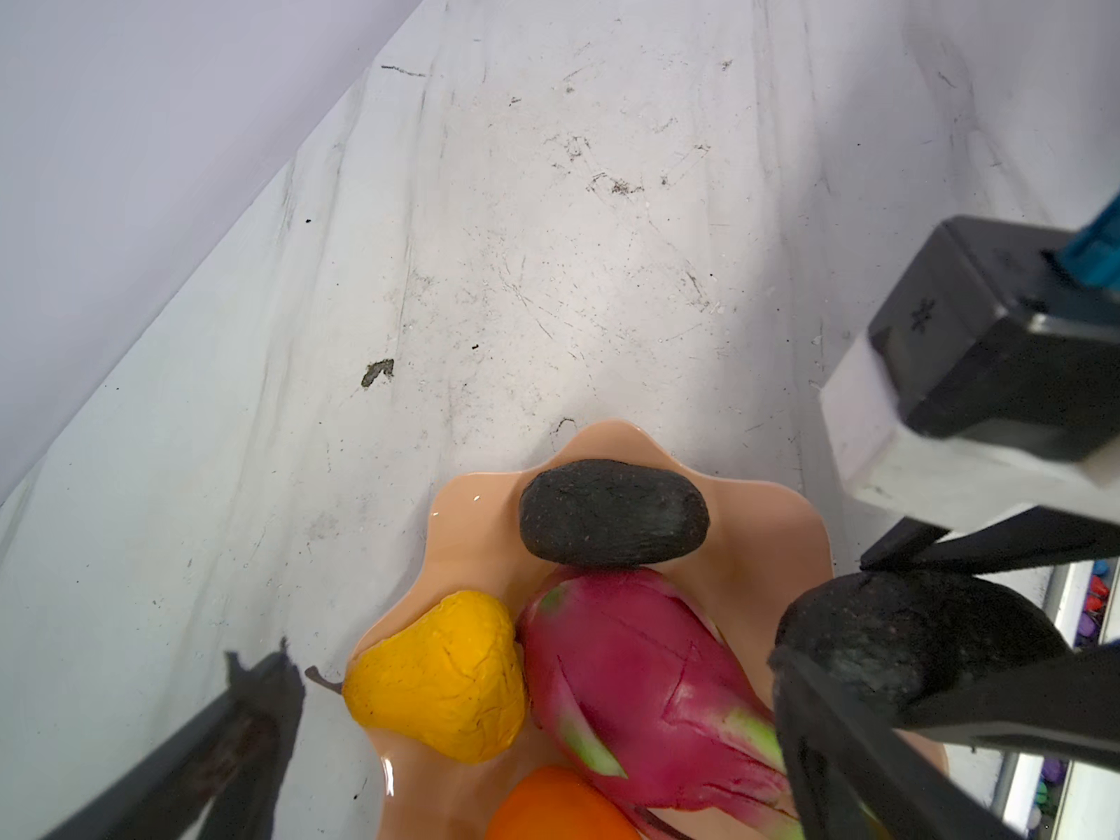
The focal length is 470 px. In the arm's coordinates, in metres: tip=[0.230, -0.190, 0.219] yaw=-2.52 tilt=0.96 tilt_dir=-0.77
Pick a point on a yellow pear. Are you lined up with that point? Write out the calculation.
Yellow pear: pixel (436, 684)
Spot straight below the gripper: (605, 677)
Error right in the image ≈ -0.075 m
Error up in the image ≈ -0.002 m
Image right, in the arm's axes = (cos(yaw), sin(yaw)) = (cos(-2.52), sin(-2.52)) = (-0.813, -0.582)
Image up, in the arm's axes = (-sin(yaw), cos(yaw)) = (0.582, -0.813)
Move = error right × image right + error up × image up = -0.075 × (-0.813, -0.582) + (-0.002) × (0.582, -0.813) = (0.060, 0.045) m
New position = tip + move = (0.230, -0.190) + (0.060, 0.045) = (0.290, -0.145) m
Distance to move = √(0.060² + 0.045²) = 0.075 m
Lined up (within 0.02 m)? 0.075 ≥ 0.02, so no
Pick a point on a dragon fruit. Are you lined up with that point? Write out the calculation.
Dragon fruit: pixel (646, 704)
Spot straight below the gripper: (605, 677)
Error right in the image ≈ 0.016 m
Error up in the image ≈ -0.009 m
Image right, in the arm's axes = (cos(yaw), sin(yaw)) = (cos(-2.52), sin(-2.52)) = (-0.813, -0.582)
Image up, in the arm's axes = (-sin(yaw), cos(yaw)) = (0.582, -0.813)
Move = error right × image right + error up × image up = 0.016 × (-0.813, -0.582) + (-0.009) × (0.582, -0.813) = (-0.018, -0.002) m
New position = tip + move = (0.230, -0.190) + (-0.018, -0.002) = (0.212, -0.192) m
Distance to move = √((-0.018)² + (-0.002)²) = 0.018 m
Lined up (within 0.02 m)? 0.018 < 0.02, so yes
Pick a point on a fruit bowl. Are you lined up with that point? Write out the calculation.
Fruit bowl: pixel (763, 558)
Spot straight below the gripper: (605, 677)
Error right in the image ≈ 0.077 m
Error up in the image ≈ 0.048 m
Image right, in the arm's axes = (cos(yaw), sin(yaw)) = (cos(-2.52), sin(-2.52)) = (-0.813, -0.582)
Image up, in the arm's axes = (-sin(yaw), cos(yaw)) = (0.582, -0.813)
Move = error right × image right + error up × image up = 0.077 × (-0.813, -0.582) + 0.048 × (0.582, -0.813) = (-0.035, -0.084) m
New position = tip + move = (0.230, -0.190) + (-0.035, -0.084) = (0.195, -0.274) m
Distance to move = √((-0.035)² + (-0.084)²) = 0.091 m
Lined up (within 0.02 m)? 0.091 ≥ 0.02, so no
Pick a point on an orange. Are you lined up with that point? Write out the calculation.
Orange: pixel (553, 806)
Spot straight below the gripper: (605, 677)
Error right in the image ≈ -0.026 m
Error up in the image ≈ -0.044 m
Image right, in the arm's axes = (cos(yaw), sin(yaw)) = (cos(-2.52), sin(-2.52)) = (-0.813, -0.582)
Image up, in the arm's axes = (-sin(yaw), cos(yaw)) = (0.582, -0.813)
Move = error right × image right + error up × image up = -0.026 × (-0.813, -0.582) + (-0.044) × (0.582, -0.813) = (-0.004, 0.051) m
New position = tip + move = (0.230, -0.190) + (-0.004, 0.051) = (0.226, -0.139) m
Distance to move = √((-0.004)² + 0.051²) = 0.051 m
Lined up (within 0.02 m)? 0.051 ≥ 0.02, so no
